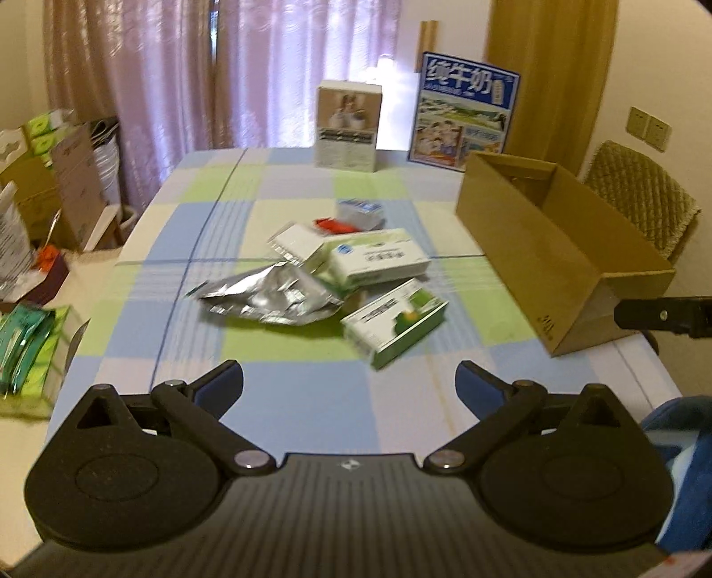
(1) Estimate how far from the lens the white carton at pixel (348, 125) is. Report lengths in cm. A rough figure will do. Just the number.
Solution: 61
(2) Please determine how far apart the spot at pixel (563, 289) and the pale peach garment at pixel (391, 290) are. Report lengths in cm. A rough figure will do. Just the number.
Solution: not in this picture
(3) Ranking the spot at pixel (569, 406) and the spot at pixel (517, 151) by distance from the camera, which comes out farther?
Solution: spot at pixel (517, 151)
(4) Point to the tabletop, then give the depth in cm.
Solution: (285, 382), 31 cm
